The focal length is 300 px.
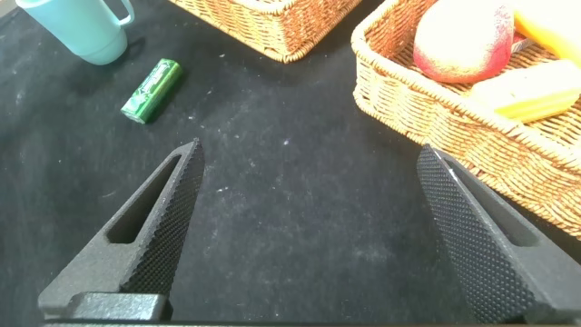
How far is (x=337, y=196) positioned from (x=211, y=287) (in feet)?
0.407

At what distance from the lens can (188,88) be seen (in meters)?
0.348

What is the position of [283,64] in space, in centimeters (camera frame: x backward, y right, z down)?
(-33.2, -0.6, -11.5)

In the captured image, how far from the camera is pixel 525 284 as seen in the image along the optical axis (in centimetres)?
6.8

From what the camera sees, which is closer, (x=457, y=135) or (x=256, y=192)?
(x=457, y=135)

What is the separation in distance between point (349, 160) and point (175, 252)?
0.189 metres

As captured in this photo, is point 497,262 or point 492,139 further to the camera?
point 492,139

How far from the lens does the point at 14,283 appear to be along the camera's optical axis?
0.884ft

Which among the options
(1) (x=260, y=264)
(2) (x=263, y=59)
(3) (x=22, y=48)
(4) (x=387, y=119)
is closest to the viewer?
(1) (x=260, y=264)

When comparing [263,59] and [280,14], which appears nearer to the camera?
[280,14]

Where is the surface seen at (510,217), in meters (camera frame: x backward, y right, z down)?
(-0.086, 0.065, 0.015)

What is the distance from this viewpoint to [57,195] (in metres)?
0.310

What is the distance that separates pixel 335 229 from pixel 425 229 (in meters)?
0.066

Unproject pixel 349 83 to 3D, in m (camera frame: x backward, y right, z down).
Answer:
(-0.299, 0.061, -0.084)

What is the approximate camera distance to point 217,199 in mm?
269

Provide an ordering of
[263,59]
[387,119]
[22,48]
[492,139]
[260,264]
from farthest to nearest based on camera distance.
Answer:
[22,48], [263,59], [387,119], [260,264], [492,139]

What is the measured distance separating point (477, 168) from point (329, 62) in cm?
17.9

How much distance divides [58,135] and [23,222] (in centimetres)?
10.9

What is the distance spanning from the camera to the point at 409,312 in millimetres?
196

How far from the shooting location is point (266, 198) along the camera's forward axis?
0.259 m

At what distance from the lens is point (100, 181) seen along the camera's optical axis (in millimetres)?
308

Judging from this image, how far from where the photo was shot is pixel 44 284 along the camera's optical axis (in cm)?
26.1

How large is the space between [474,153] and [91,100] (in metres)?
0.428
